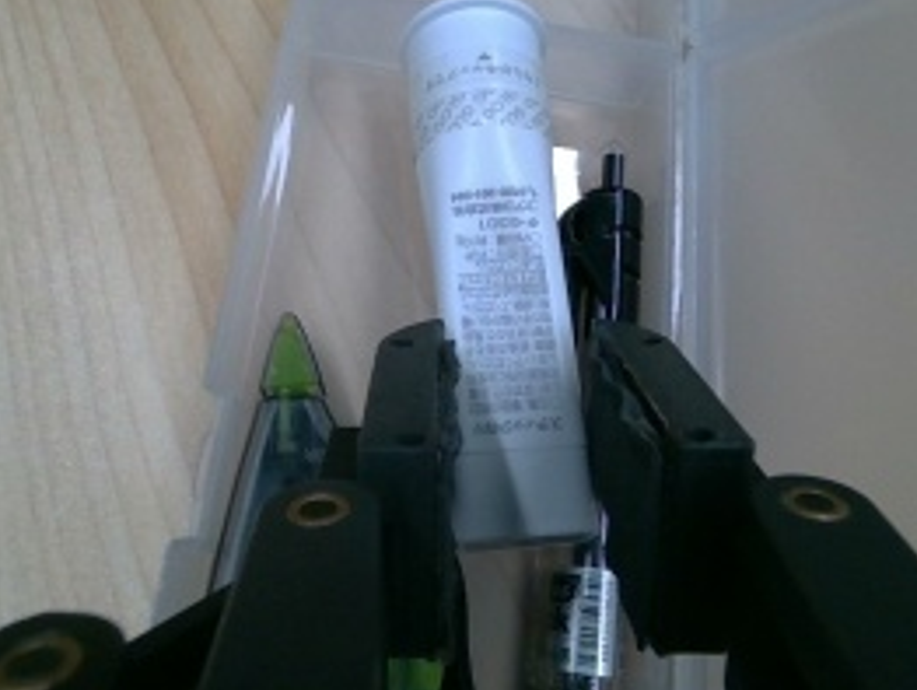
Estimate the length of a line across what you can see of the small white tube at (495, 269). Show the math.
True size ~ 1.8 cm
Endpoints: (434, 276), (562, 262)
Apparent size = sqrt((562 - 434)**2 + (276 - 262)**2) = 129 px
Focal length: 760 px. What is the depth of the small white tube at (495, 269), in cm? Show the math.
Distance = focal length * true size / apparent size = 760 * 1.8 / 129 = 10.6 cm
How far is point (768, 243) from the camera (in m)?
0.15
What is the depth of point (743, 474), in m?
0.07
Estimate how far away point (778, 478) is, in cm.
7.2
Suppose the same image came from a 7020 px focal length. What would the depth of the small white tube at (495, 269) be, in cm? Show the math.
Distance = focal length * true size / apparent size = 7020 * 1.8 / 129 = 98.0 cm
